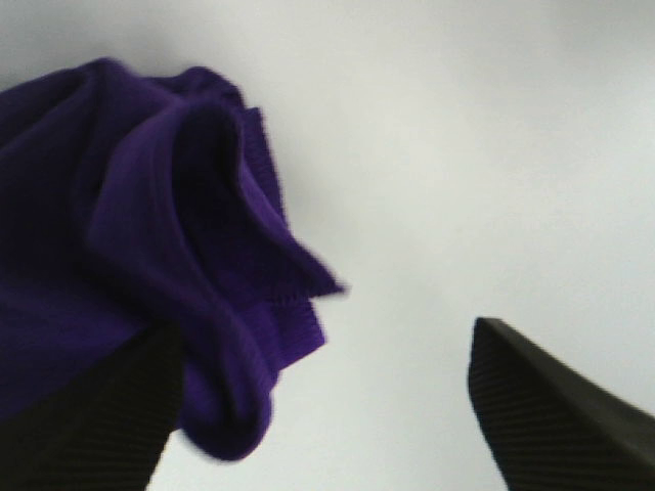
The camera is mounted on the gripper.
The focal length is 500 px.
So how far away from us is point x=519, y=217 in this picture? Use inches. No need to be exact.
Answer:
11 inches.
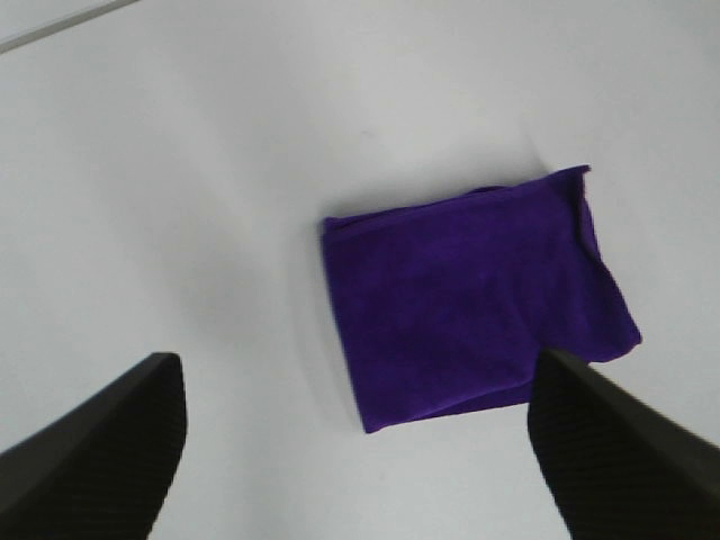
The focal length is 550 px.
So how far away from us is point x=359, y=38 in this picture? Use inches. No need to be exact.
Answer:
14 inches.
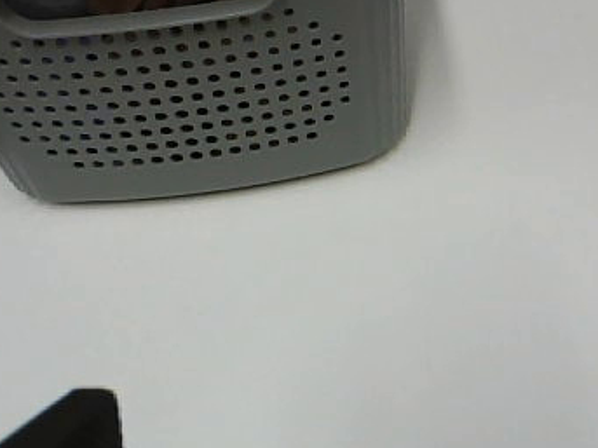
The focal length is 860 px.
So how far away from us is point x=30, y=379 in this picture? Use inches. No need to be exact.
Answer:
17 inches.
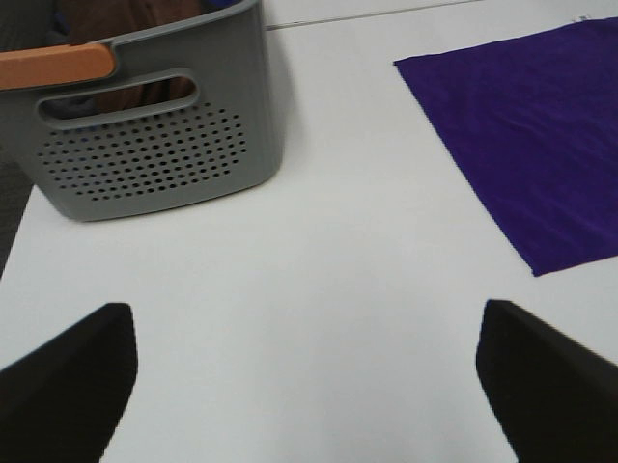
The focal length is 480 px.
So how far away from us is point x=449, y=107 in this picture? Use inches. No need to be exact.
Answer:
21 inches.
